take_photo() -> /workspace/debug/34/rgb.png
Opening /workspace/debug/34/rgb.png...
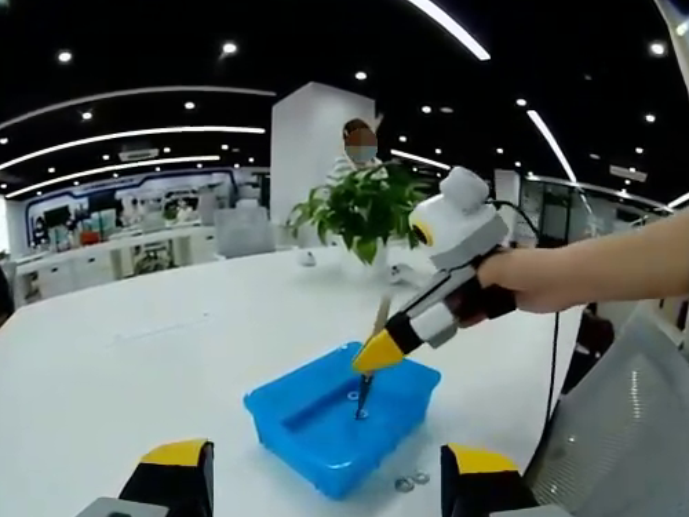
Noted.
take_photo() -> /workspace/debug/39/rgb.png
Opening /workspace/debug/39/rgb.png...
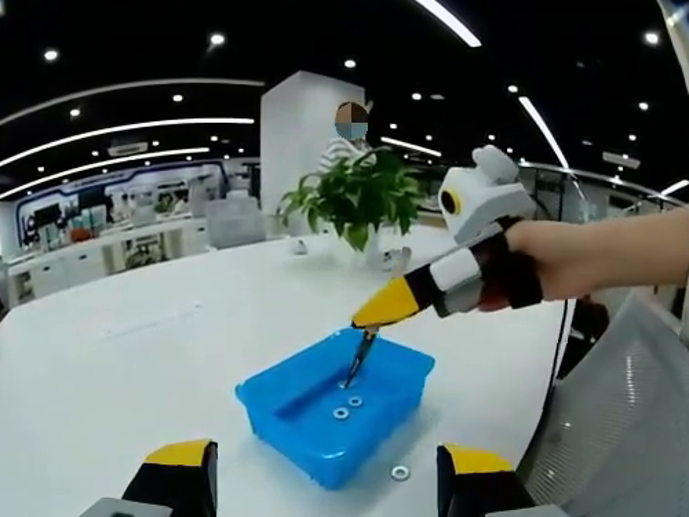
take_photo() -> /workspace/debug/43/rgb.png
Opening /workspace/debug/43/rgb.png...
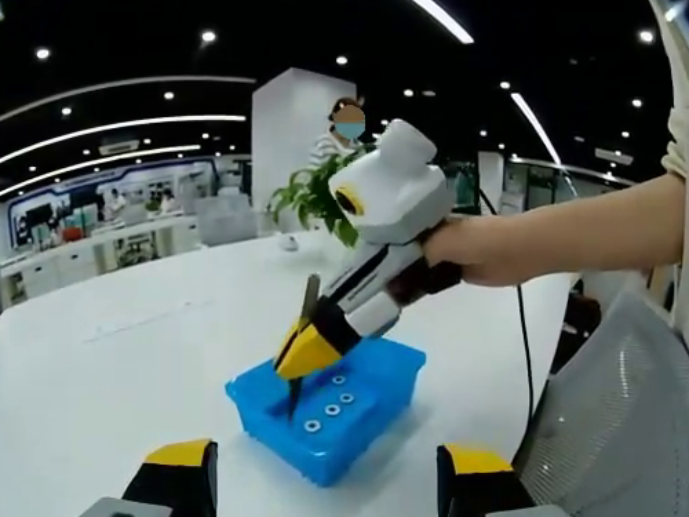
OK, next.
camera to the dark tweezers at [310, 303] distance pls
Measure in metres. 0.21
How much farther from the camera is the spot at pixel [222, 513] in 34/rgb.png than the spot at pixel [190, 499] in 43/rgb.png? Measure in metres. 0.10
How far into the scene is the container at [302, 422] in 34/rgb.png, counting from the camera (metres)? 0.26
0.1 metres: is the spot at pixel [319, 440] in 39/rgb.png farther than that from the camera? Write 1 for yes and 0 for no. 1
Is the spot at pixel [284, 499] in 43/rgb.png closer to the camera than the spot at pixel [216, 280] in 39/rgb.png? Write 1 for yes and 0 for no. 1
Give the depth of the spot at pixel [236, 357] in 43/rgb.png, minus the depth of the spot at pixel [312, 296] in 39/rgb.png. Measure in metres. -0.24
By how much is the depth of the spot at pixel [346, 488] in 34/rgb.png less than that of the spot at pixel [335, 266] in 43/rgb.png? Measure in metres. 0.61
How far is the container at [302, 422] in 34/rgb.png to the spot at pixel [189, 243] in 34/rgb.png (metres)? 2.56
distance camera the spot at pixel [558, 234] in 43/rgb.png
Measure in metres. 0.16
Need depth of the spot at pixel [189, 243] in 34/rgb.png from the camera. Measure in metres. 2.40
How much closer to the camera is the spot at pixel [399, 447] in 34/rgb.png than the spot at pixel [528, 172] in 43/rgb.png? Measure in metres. 4.27
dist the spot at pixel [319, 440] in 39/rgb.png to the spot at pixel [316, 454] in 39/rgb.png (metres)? 0.07
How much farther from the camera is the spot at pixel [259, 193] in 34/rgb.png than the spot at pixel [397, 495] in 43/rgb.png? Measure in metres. 4.96
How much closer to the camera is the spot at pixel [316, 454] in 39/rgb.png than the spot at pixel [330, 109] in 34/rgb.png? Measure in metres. 2.73
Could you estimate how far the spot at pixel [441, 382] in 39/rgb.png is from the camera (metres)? 0.32
